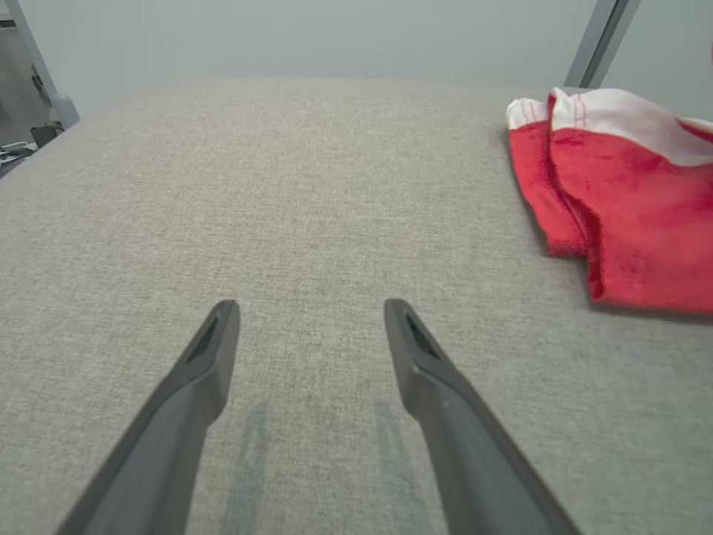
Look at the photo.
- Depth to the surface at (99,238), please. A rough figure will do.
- Roughly 8 in from the viewpoint.
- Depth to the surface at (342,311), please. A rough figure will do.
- Roughly 6 in from the viewpoint.
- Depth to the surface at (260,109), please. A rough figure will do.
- Roughly 13 in from the viewpoint.
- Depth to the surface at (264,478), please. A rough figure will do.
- Roughly 5 in from the viewpoint.
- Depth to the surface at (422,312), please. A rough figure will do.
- Roughly 6 in from the viewpoint.
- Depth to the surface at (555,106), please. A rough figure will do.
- Roughly 9 in from the viewpoint.
